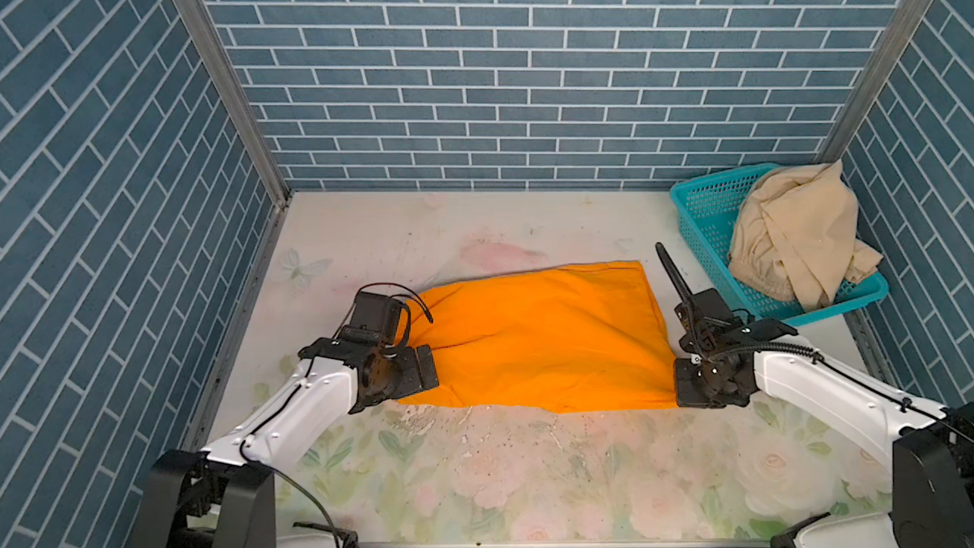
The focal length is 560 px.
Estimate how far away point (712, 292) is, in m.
0.741
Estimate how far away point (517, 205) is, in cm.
123.8
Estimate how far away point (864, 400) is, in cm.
51.1
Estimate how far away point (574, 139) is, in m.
1.172
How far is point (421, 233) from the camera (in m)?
1.177
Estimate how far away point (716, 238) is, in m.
1.169
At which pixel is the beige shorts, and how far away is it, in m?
(796, 230), 1.023 m
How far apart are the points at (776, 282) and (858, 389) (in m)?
0.514
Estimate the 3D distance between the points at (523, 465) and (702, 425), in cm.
29.9
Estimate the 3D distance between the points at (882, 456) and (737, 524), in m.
0.419
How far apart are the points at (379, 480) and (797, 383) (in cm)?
61.6
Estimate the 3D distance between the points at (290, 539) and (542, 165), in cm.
86.9
